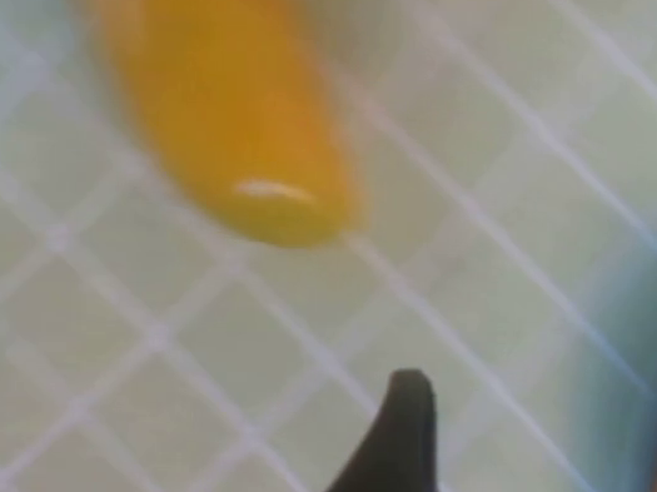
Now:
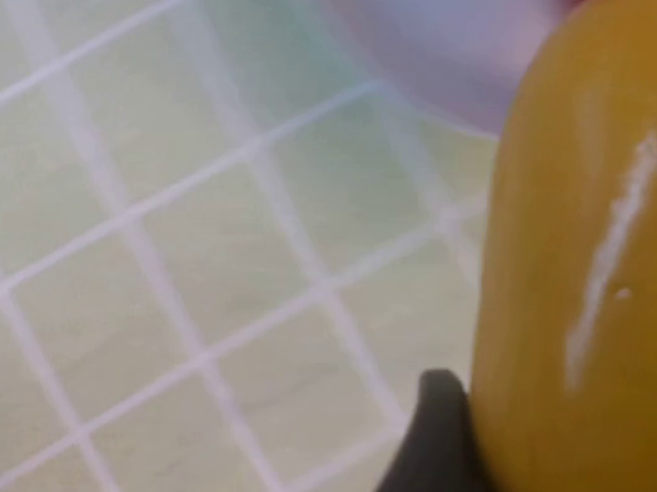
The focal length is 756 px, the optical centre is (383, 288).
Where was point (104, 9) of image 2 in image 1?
out of view
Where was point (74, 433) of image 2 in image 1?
[68, 257]
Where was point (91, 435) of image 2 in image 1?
[82, 256]
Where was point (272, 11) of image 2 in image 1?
out of view
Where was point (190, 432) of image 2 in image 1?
[162, 242]
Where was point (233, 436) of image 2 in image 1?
[197, 240]
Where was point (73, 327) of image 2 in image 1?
[53, 171]
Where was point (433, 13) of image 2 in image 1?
out of view
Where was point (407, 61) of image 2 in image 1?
out of view
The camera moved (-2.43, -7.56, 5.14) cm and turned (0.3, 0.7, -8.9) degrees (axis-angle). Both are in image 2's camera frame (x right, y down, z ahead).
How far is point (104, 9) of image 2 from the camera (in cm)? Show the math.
In image 1: out of view, so can't triangulate
Depth ≈ 24.2 cm
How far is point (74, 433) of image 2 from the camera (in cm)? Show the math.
In image 1: (68, 257)
Lens distortion: small
With the camera's turn undone = (68, 257) rotated by (-0.3, -0.7, 8.9) degrees = (66, 211)
Disparity in y = 211 - 433 = -222 px
Pixels from centre = 211 - 288 = -77 px
Depth = (focal length · move down - pixels from centre · move ahead) / disparity = (756 · (-7.56) - (-77) · 5.14) / (-222) = (-5715.36 - (-395.78)) / (-222) = -5319.58 / (-222) = 24.0 cm
